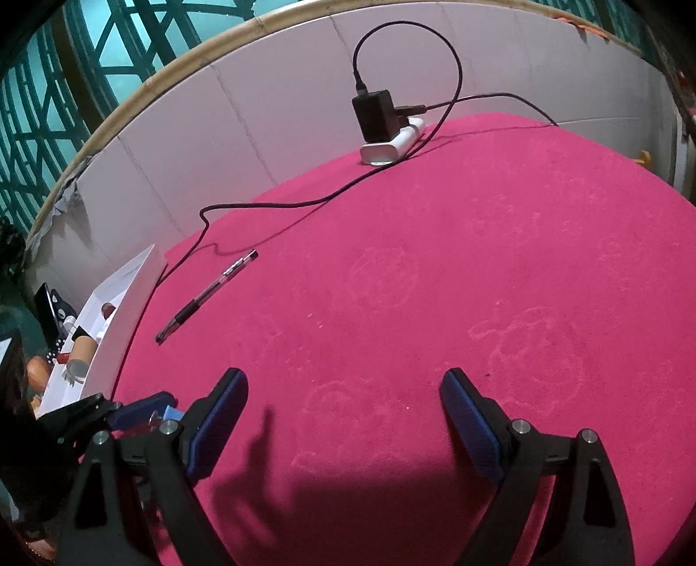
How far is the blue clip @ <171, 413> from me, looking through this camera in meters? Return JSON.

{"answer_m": 0.153}

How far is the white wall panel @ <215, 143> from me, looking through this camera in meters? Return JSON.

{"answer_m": 0.352}

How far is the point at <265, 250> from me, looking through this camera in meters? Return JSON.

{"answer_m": 0.276}

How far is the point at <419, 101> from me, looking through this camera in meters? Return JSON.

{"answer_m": 0.376}

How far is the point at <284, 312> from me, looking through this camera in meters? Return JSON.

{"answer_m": 0.198}

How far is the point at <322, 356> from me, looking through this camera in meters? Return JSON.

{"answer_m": 0.159}

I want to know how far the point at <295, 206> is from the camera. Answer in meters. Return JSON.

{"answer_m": 0.307}

